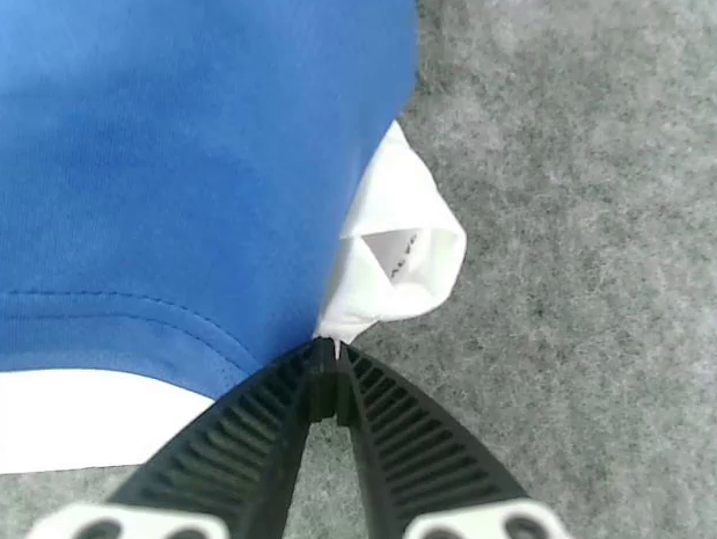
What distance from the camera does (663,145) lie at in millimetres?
141

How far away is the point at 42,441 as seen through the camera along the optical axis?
5.21 inches

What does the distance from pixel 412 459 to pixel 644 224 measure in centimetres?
9.4

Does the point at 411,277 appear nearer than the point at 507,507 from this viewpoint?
No

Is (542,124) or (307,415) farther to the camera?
(542,124)

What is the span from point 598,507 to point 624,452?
15 millimetres

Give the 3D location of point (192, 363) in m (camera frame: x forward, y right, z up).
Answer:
(0.124, -0.039, -0.022)

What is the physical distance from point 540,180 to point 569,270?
0.025 metres

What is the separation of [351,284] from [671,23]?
116 mm

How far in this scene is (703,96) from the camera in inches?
5.60

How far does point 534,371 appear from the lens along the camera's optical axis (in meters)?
0.134

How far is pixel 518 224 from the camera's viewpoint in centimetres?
13.9

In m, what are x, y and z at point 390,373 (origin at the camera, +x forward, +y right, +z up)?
(0.112, 0.007, -0.022)

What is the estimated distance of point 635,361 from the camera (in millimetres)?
135

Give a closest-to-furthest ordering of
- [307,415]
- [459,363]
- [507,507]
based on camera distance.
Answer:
[507,507] → [307,415] → [459,363]

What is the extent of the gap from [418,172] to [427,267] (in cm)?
2.5

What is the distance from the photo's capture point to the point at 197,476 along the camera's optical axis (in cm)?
8.7

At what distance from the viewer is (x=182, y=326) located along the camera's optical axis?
0.124 metres

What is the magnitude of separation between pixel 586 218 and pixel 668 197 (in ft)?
0.076

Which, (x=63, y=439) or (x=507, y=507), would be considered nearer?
(x=507, y=507)

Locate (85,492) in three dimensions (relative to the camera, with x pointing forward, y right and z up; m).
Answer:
(0.131, -0.068, -0.055)

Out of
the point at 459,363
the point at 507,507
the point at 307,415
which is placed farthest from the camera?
the point at 459,363

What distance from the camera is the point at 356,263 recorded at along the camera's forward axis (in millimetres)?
129
